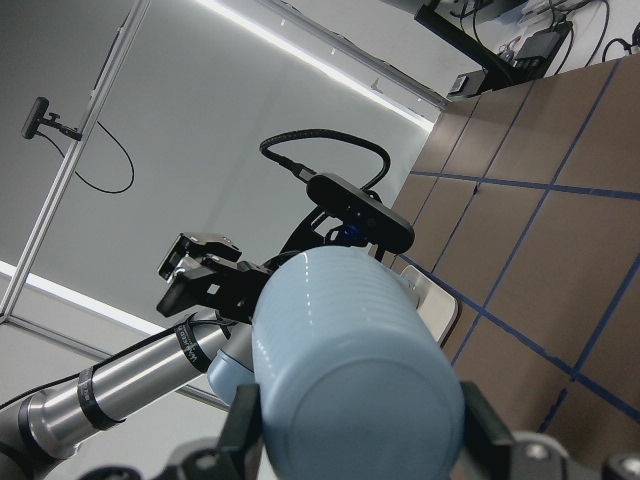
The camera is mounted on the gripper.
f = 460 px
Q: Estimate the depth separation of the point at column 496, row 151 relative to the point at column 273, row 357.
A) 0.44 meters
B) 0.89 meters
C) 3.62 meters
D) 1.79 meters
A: B)
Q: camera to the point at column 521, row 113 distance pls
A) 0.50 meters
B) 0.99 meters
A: B)
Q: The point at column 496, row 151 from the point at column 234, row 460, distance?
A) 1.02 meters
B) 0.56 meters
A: A)
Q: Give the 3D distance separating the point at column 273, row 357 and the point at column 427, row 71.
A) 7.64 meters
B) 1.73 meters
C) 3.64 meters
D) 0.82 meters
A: B)
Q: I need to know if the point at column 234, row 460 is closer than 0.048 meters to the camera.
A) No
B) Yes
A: A)
